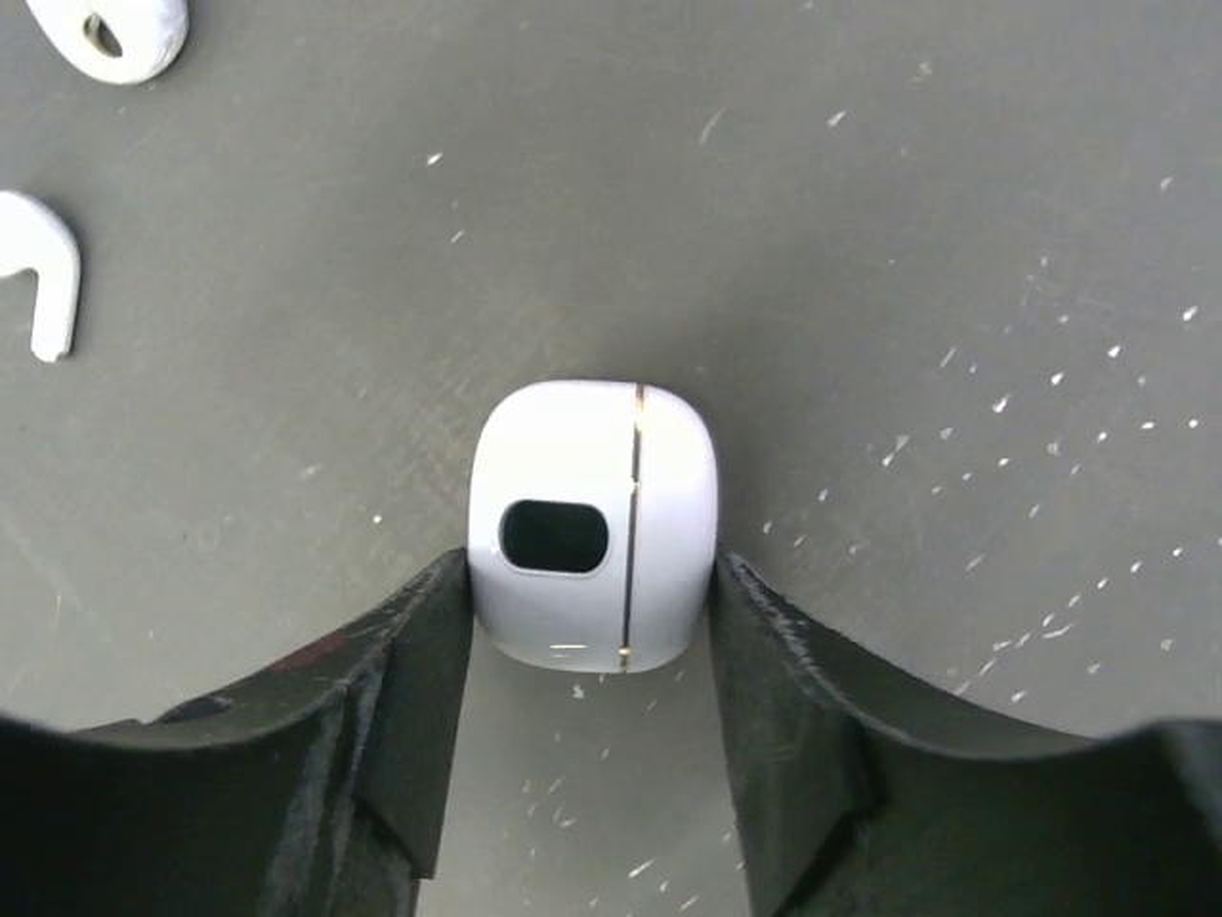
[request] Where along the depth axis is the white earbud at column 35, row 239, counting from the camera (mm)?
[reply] ~147 mm
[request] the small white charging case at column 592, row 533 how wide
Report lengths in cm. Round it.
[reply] ~4 cm
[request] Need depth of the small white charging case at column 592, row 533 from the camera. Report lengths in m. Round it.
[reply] ~0.13 m
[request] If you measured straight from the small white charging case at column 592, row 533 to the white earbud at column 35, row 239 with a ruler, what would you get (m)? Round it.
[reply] ~0.13 m
